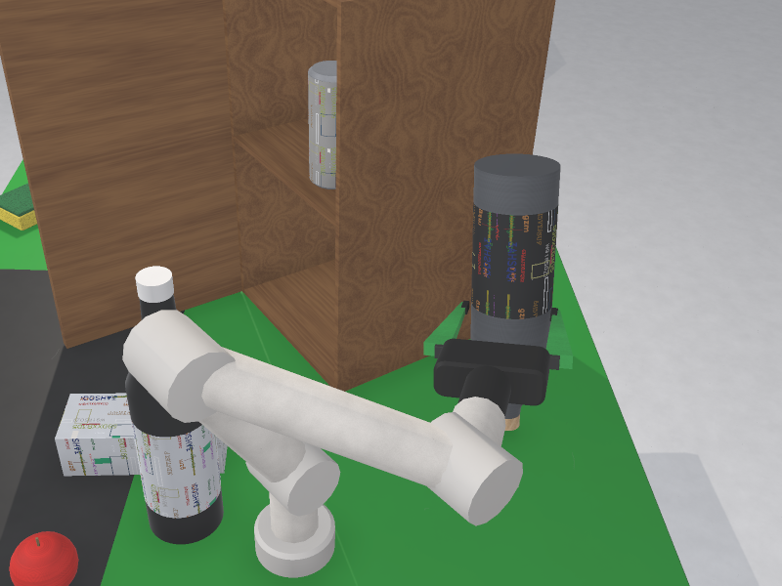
is the bottle at column 172, row 445 closer than 100 centimeters to the camera
Answer: Yes
Is point column 492, row 355 or point column 162, row 73 the nearer one?
Answer: Point column 492, row 355
Distance from point column 186, row 482 to the bottle at column 172, row 445?
Answer: 5.2 centimeters
Point column 162, row 73 and point column 492, row 355: distance?
Answer: 50.7 centimeters
Calculate the distance from point column 127, row 311 to point column 103, row 368.
Answer: 8.7 centimeters
how far away is point column 181, row 238 from the camera in this shot
Answer: 113.7 centimeters
what depth is point column 103, row 368 at
Answer: 109.9 centimeters
Tell me which of point column 79, row 366 and point column 186, row 482 sits nearer to the lens.
Answer: Point column 186, row 482
